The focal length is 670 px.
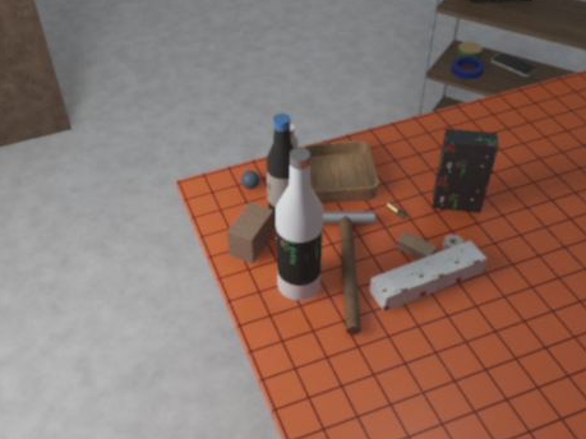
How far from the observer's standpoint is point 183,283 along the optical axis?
209.6cm

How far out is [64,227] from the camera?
2.267m

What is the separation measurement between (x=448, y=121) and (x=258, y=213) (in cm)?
54.9

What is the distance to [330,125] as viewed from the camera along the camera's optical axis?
8.702ft

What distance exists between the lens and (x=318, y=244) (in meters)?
1.104

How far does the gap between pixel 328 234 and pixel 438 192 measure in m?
0.225

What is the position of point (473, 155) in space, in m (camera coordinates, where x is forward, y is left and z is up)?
(1.234, -0.323, 0.116)

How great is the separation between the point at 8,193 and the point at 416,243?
1704mm

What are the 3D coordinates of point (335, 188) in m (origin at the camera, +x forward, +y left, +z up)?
(1.380, -0.085, 0.064)

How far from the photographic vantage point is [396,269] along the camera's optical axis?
3.880 ft

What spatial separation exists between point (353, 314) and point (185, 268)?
1.101m

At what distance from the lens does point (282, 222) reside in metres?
1.060

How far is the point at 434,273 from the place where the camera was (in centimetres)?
117.7

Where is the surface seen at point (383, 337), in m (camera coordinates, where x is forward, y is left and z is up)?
(1.131, -0.149, -0.195)

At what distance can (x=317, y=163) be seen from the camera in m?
1.432

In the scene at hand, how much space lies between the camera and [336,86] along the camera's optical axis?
2841mm
